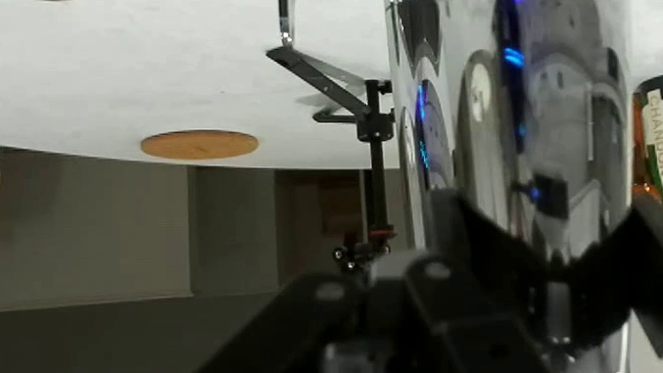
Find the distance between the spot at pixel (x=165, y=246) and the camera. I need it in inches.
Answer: 216.0 in
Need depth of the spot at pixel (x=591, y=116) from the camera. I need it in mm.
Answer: 143 mm
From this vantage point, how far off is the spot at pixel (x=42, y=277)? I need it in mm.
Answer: 5504 mm
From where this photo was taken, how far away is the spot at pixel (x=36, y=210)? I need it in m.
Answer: 5.457 m
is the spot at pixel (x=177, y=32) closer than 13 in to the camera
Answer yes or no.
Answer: no
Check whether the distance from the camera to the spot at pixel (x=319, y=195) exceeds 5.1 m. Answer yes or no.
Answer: yes
